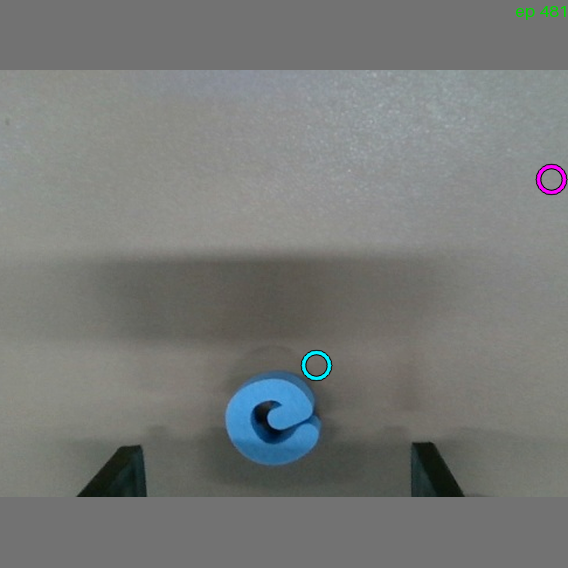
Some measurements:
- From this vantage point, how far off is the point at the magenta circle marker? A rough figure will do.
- Approximately 140 mm.
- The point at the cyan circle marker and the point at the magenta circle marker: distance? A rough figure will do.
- Around 100 mm, point to point.
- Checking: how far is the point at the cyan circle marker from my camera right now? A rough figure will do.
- I'd say 162 mm.
